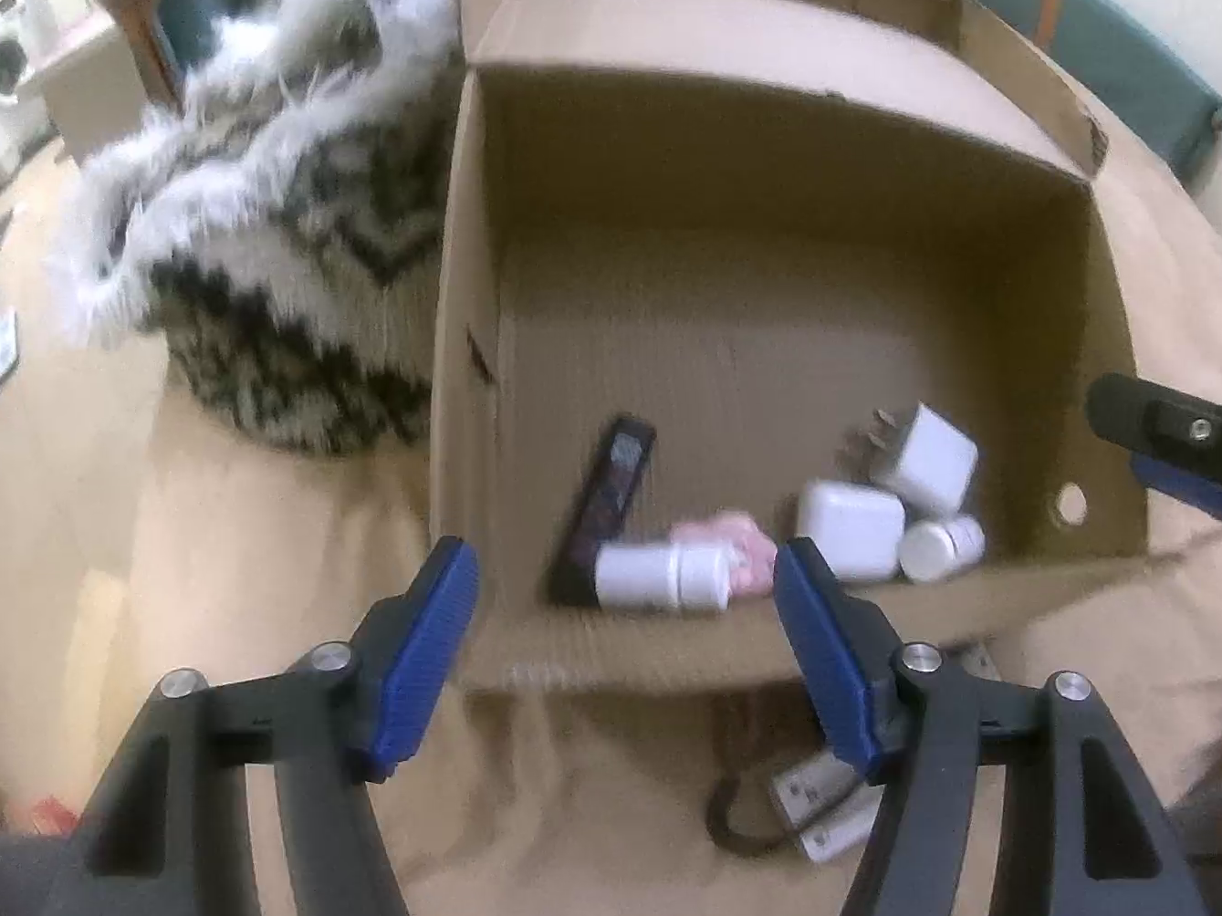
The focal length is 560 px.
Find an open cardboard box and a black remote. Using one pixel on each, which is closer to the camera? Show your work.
Open cardboard box: pixel (777, 213), depth ≈ 25.2 cm
Black remote: pixel (604, 505), depth ≈ 22.5 cm
Depths: 22.5 < 25.2
Closer to the camera: black remote
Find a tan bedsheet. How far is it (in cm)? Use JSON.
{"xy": [174, 523], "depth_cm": 21.2}
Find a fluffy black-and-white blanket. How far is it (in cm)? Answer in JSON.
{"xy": [285, 231], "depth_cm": 20.4}
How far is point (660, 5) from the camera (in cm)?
21.3
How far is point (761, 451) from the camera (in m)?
0.249
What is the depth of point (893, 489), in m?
0.236
